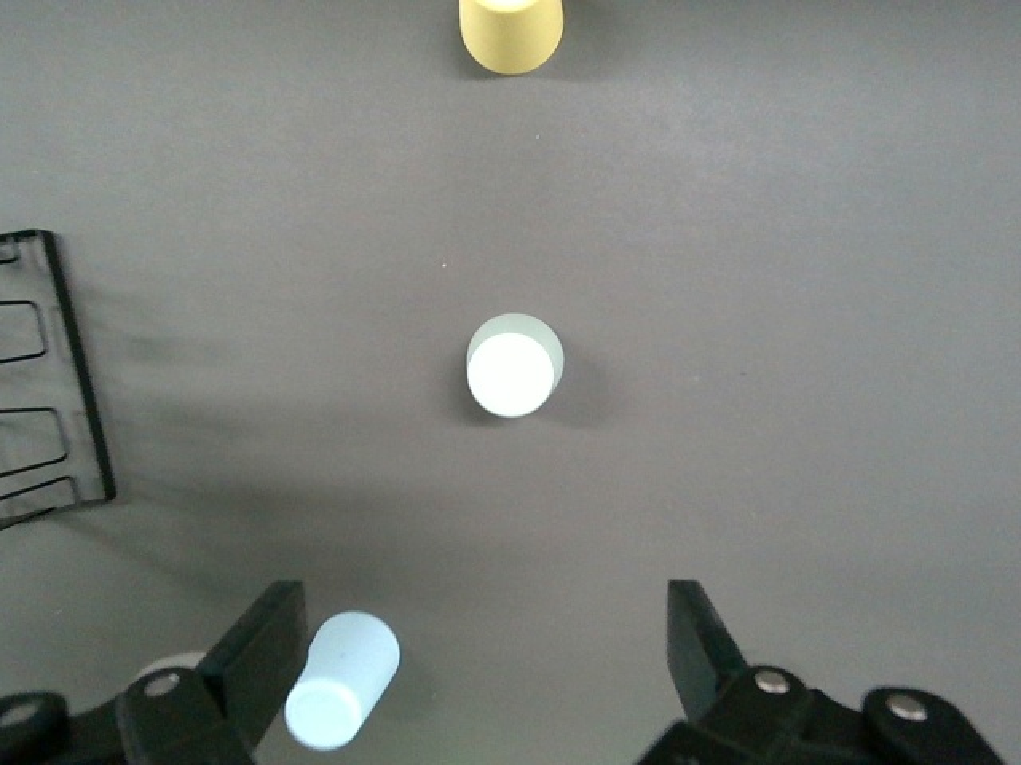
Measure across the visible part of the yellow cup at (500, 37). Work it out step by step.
Actual size ≈ 7.0 cm
Edges: (463, 37), (560, 37)
Size in the image = 560 - 463 = 97 px
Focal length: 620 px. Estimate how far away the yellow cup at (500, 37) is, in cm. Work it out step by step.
Depth = focal length × actual size / size in the image = 620 × 7.0 / 97 = 44.7 cm
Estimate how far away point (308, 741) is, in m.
0.450
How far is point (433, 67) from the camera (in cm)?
46.3
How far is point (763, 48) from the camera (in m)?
0.453
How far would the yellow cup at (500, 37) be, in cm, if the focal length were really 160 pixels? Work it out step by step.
Depth = focal length × actual size / size in the image = 160 × 7.0 / 97 = 11.5 cm
